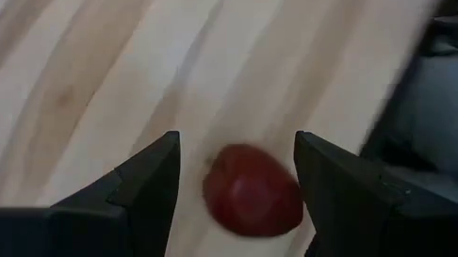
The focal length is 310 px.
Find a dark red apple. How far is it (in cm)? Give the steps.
Pixel: (253, 199)
Opposite edges: (210, 171), (301, 219)
Size in the image = sqrt((301 - 210)**2 + (219 - 171)**2) = 103 px
Physical size ~ 7.4 cm
Distance from the camera = focal length * physical size / size in the image = 310 * 7.4 / 103 = 22.3 cm
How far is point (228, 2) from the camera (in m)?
0.251
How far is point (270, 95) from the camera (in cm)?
26.5
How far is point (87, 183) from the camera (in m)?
0.235
